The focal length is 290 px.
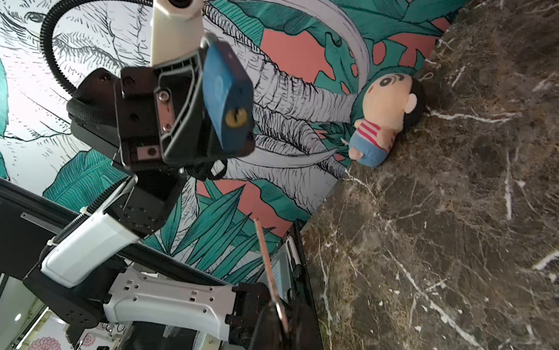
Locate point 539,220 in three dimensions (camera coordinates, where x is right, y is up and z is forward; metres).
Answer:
(0.262, -0.042, 0.294)

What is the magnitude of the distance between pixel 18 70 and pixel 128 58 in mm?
227

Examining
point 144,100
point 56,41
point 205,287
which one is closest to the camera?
point 144,100

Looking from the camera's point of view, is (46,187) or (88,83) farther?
(46,187)

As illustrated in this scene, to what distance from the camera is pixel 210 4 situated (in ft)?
1.905

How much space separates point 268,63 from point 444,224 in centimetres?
45.4

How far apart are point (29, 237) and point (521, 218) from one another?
103.2cm

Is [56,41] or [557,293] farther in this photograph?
[56,41]

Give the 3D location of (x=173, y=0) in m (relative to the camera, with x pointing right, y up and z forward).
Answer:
(-0.081, 0.125, 0.216)

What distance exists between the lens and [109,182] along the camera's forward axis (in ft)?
2.400

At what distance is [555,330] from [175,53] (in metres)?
0.382

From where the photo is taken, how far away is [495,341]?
285 millimetres

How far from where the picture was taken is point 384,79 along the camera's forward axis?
0.522 meters

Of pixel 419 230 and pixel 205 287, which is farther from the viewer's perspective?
pixel 205 287

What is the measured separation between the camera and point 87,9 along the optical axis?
0.565m

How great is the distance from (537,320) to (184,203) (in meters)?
0.696

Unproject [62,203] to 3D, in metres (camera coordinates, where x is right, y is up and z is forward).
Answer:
(-0.549, -0.064, 0.747)

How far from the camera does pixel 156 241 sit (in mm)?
808

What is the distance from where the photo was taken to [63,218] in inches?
29.46

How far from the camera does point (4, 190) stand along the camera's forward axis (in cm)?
71.0

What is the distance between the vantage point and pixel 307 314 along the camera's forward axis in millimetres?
86

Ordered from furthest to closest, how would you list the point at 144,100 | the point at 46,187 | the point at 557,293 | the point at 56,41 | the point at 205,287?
1. the point at 46,187
2. the point at 56,41
3. the point at 205,287
4. the point at 557,293
5. the point at 144,100

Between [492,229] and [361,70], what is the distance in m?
0.434
